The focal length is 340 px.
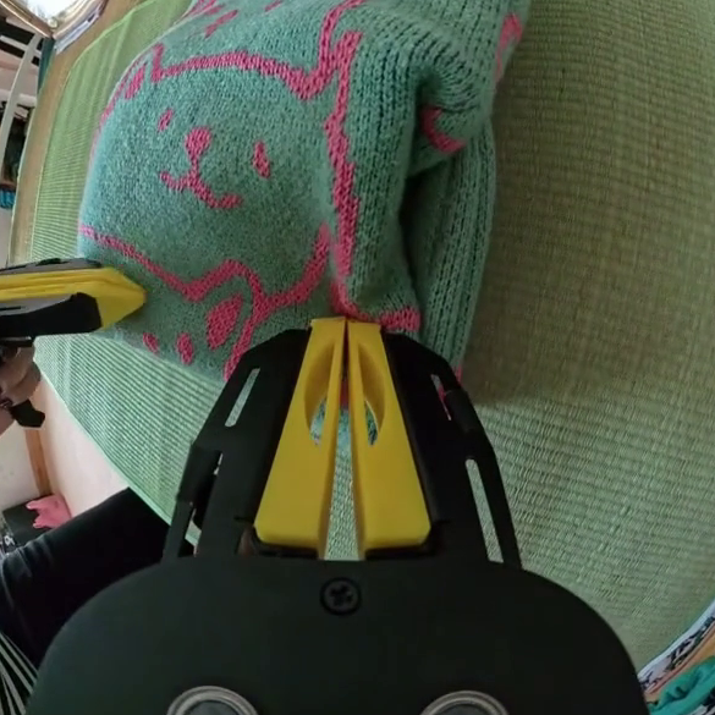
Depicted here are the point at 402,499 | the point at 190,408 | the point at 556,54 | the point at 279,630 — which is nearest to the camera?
the point at 279,630

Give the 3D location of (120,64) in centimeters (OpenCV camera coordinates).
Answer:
(-32.3, -39.5, 28.8)

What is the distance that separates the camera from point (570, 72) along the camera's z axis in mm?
128

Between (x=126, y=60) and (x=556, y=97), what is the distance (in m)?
0.50

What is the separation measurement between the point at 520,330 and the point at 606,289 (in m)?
0.05

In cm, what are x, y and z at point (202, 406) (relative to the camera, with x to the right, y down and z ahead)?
(-13.5, 4.4, 27.9)

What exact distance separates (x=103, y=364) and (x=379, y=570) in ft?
1.47

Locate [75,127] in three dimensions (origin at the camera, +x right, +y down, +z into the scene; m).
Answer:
(-0.474, -0.377, 0.371)

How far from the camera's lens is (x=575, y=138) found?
0.14 meters

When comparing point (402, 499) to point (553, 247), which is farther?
point (553, 247)

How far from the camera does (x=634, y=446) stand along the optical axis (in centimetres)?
15.0

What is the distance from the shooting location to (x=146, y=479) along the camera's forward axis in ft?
1.11

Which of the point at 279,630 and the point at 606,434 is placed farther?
the point at 606,434

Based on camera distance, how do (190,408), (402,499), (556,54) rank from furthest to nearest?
(190,408) > (556,54) > (402,499)

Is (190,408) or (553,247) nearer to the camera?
(553,247)

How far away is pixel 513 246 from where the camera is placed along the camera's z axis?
164mm

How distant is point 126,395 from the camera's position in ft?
1.12

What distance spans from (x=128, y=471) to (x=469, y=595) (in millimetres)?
442

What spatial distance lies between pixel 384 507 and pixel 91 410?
1.661 feet

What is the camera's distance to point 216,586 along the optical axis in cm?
4.6

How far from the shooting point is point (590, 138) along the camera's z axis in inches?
5.26

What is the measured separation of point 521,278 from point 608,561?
0.604ft

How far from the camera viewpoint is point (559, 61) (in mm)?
129
